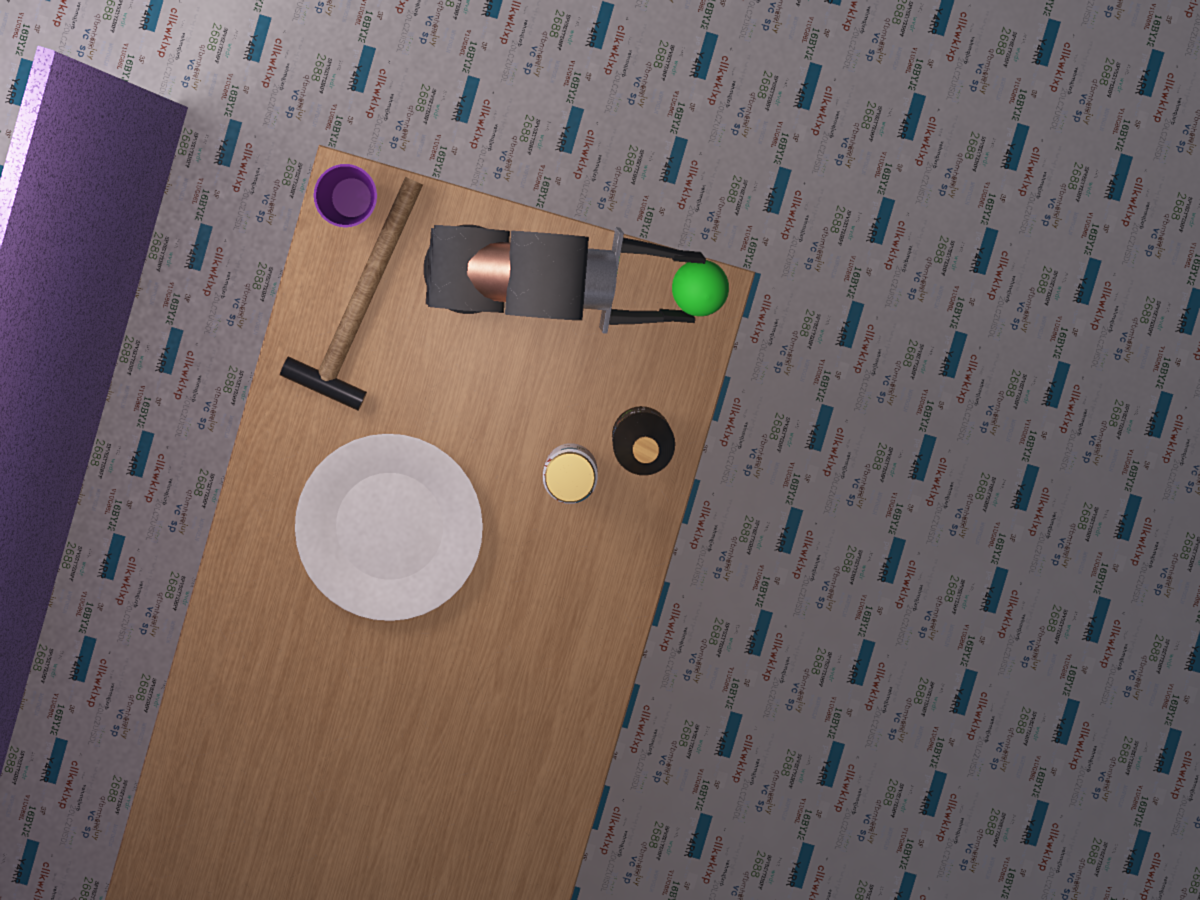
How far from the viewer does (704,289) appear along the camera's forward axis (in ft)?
10.546

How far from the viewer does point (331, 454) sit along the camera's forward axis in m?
3.552

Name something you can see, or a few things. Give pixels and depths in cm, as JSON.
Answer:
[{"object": "plate", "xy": [388, 527], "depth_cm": 357.5}, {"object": "jar", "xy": [570, 473], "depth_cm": 343.1}]

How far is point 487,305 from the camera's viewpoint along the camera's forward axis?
123.84 inches

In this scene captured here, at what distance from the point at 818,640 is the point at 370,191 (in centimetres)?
110.3

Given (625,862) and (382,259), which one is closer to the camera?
(382,259)

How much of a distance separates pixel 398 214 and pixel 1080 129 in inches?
46.17

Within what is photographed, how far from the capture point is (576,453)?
343.1 centimetres

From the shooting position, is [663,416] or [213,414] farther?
[213,414]

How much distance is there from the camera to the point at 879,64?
4154 millimetres

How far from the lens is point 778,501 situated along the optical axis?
4.194 meters

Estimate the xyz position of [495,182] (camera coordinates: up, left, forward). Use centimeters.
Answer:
(39.9, 15.6, 416.3)

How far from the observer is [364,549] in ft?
11.734

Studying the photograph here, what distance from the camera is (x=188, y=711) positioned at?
3.593 meters

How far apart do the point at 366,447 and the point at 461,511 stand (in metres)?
0.146

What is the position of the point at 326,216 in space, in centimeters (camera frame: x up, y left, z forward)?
(29.0, 34.0, 346.9)

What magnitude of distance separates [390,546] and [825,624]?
886 millimetres

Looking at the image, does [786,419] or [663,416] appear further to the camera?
[786,419]
